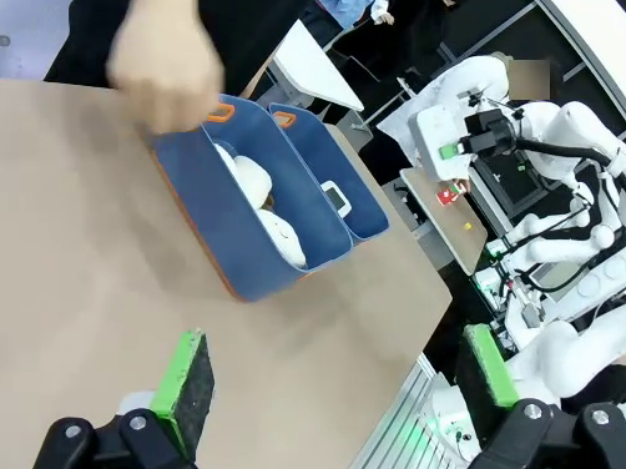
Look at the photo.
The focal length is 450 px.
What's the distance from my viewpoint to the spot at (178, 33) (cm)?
I'd estimate 37.3 centimeters.
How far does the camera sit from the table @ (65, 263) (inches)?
15.1 inches from the camera.
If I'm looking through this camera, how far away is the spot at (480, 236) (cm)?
That's 283.5 centimeters.
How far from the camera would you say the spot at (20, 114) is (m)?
The depth is 0.419 meters.
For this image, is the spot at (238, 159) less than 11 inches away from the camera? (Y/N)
N
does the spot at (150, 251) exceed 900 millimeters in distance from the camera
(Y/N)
N
